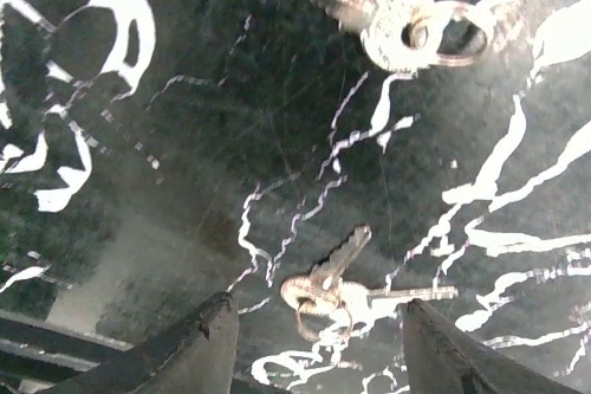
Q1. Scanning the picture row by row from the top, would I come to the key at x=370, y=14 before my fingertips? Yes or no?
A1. Yes

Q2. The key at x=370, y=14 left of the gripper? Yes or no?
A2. No

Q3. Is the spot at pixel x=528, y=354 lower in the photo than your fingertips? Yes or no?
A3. Yes

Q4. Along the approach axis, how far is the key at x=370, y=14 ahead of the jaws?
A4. 1.2 centimeters

